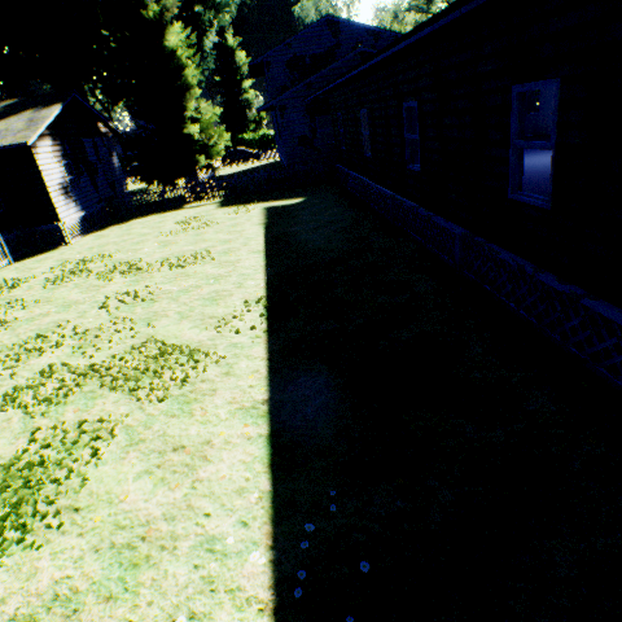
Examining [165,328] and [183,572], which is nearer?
[183,572]

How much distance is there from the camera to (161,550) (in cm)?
414

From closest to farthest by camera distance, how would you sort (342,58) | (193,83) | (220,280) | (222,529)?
(222,529), (220,280), (342,58), (193,83)

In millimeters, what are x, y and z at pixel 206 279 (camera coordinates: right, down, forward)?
(-2882, -913, 11482)

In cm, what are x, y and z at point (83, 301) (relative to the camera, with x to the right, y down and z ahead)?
(-626, -30, 1144)

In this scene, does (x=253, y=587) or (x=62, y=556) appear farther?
(x=62, y=556)

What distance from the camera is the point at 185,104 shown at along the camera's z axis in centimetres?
2599

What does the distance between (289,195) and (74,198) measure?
10.6m

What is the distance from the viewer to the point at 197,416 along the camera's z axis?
5.97 m

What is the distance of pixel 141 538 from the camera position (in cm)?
429

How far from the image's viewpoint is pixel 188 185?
81.5 ft

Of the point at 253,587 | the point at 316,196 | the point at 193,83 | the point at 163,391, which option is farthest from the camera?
the point at 193,83

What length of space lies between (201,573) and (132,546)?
869 millimetres

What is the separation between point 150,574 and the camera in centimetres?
393

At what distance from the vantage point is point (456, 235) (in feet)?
28.6

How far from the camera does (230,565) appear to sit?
3.88 meters

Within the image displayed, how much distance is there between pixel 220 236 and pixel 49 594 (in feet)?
43.4

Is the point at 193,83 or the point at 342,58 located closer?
the point at 342,58

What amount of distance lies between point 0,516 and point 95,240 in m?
16.8

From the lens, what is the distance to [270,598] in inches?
141

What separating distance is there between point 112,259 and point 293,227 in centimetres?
679

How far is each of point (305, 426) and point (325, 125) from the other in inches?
1297

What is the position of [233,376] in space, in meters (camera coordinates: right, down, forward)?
(-1.25, 1.04, 6.77)
